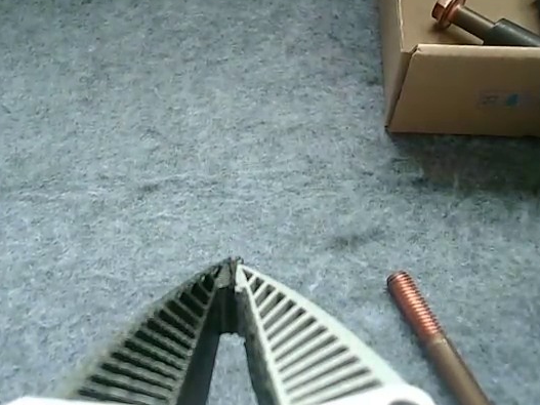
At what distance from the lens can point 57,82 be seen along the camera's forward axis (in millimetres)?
254

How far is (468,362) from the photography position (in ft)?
0.565

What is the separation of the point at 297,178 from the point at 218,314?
0.358ft

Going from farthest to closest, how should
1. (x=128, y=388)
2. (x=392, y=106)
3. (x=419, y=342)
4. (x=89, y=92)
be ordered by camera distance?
(x=89, y=92) > (x=392, y=106) > (x=419, y=342) > (x=128, y=388)

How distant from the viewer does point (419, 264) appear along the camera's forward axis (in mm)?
192

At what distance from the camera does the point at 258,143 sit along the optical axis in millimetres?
226

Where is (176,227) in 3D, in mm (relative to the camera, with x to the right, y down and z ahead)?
(-42, 11, 206)

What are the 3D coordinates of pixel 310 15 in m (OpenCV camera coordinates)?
(0.024, -0.108, 0.269)

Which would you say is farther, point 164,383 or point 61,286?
point 61,286

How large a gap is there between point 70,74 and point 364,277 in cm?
19.3

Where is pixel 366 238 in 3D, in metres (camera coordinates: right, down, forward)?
(0.041, 0.015, 0.198)

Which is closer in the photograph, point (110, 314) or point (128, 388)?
point (128, 388)

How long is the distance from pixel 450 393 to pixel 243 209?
10.8 centimetres

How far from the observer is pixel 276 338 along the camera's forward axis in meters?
0.100

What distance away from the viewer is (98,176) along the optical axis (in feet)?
0.728

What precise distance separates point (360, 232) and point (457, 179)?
52 millimetres

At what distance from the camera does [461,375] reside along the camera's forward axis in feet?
0.529

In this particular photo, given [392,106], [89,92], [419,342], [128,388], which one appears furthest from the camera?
[89,92]

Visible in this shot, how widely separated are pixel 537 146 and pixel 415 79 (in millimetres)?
74

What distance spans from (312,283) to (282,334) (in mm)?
90

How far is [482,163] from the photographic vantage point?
213 millimetres

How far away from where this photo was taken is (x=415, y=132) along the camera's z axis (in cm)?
22.3
